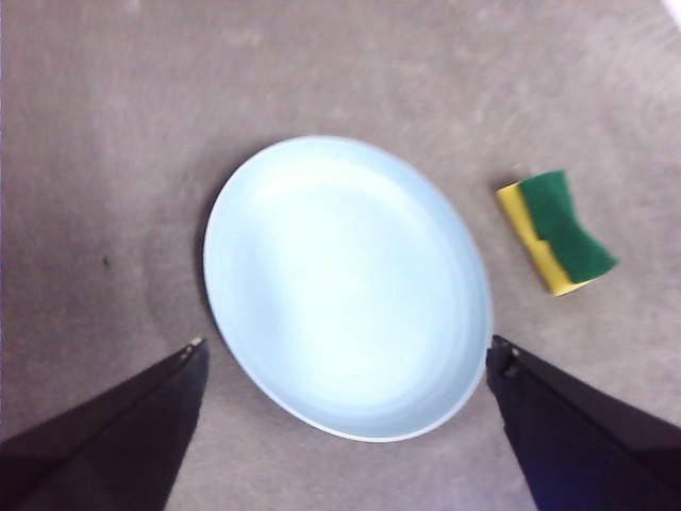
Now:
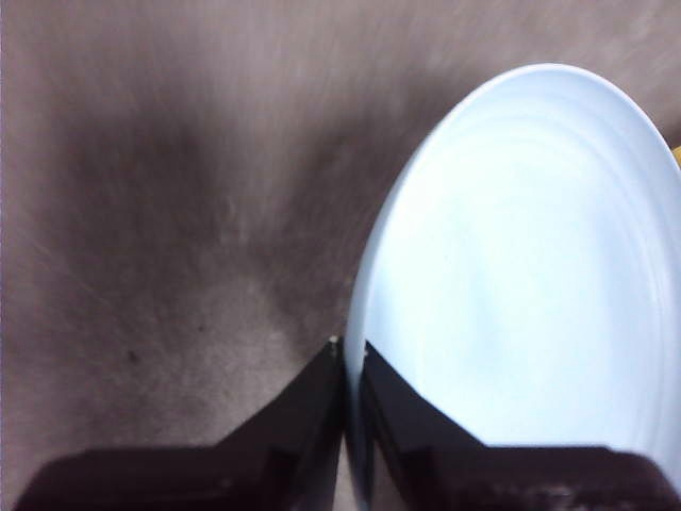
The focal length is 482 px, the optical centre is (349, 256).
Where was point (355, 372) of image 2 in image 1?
on the gripper
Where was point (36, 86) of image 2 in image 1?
[50, 68]
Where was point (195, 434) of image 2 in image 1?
[149, 327]
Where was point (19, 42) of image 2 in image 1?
[40, 37]
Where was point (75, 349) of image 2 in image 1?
[58, 251]
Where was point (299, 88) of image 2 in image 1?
[246, 104]
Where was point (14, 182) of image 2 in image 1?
[25, 128]
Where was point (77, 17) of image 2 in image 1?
[86, 30]
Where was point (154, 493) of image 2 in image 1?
on the gripper
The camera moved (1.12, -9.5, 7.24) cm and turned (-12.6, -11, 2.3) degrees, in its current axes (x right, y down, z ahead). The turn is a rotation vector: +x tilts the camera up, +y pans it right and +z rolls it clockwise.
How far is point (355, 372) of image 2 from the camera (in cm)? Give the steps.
Match in image 1: it moves with the camera, so can't triangulate
Estimated depth ≈ 11.2 cm
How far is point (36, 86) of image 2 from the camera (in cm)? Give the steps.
Match in image 1: (50, 68)
Lens distortion: small
With the camera's turn undone = (50, 68) rotated by (12.6, 11, -2.3) degrees = (132, -30)
Parallax in y = -30 − 86 = -116 px
Pixels from centre = -30 − 256 = -286 px
Depth = (focal length × move down − pixels from centre × move ahead) / parallax = (482 × (-9.5) − (-286) × 7.24) / (-116) = (-4579 − (-2070.64)) / (-116) = -2508.36 / (-116) = 21.6 cm
